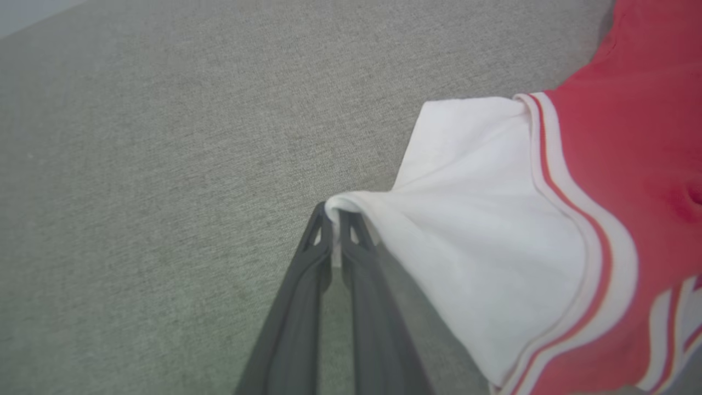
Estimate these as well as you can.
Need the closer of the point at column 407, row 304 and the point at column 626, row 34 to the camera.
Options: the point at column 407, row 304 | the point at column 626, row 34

the point at column 407, row 304

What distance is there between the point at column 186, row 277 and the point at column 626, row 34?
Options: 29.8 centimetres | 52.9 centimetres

29.8 centimetres

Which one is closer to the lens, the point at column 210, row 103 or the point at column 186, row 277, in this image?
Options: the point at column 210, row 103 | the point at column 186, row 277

the point at column 186, row 277

